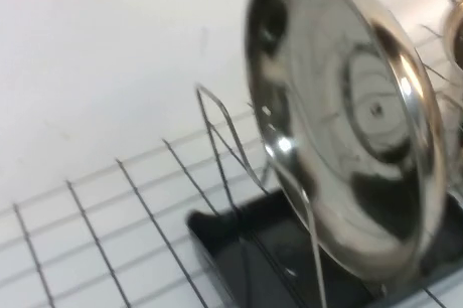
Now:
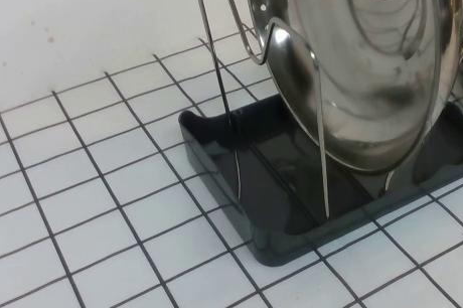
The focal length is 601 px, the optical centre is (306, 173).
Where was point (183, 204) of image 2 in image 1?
[190, 304]
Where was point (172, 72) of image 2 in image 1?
[180, 158]
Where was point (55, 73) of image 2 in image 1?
[69, 164]
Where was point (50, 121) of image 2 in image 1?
[65, 213]
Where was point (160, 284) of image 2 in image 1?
out of view
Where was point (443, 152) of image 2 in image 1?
[441, 243]
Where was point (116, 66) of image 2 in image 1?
[127, 154]
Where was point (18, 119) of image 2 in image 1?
[34, 212]
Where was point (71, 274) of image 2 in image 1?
out of view
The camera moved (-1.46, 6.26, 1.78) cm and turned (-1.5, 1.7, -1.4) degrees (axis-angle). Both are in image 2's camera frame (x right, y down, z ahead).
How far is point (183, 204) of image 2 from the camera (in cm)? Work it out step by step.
In image 1: (190, 304)
Lens distortion: small
Corrected for the turn = (190, 304) rotated by (1.5, -1.7, 1.4) degrees = (169, 285)
Parallax in y = 285 - 204 = 81 px
Pixels from centre = 285 - 173 = 112 px
Depth = (focal length * move down - pixels from centre * move ahead) / parallax = (601 * 6.26 - 112 * 1.78) / 81 = (3762.26 - 199.36) / 81 = 3562.9 / 81 = 44.0 cm
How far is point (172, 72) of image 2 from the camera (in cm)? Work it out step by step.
In image 1: (180, 158)
Lens distortion: small
Corrected for the turn = (180, 158) rotated by (1.5, -1.7, 1.4) degrees = (162, 139)
Parallax in y = 139 - 72 = 67 px
Pixels from centre = 139 - 173 = -34 px
Depth = (focal length * move down - pixels from centre * move ahead) / parallax = (601 * 6.26 - (-34) * 1.78) / 67 = (3762.26 - (-60.52)) / 67 = 3822.78 / 67 = 57.1 cm
